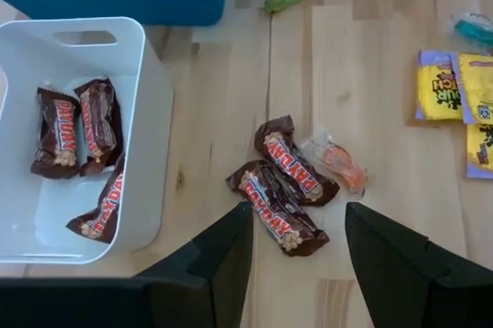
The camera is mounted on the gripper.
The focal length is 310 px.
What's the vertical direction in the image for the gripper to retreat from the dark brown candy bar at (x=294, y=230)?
Up

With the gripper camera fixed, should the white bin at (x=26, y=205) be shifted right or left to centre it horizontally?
Right

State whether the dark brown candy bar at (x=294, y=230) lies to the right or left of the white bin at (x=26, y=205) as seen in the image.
Right

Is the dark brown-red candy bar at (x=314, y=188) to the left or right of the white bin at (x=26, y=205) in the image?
Right

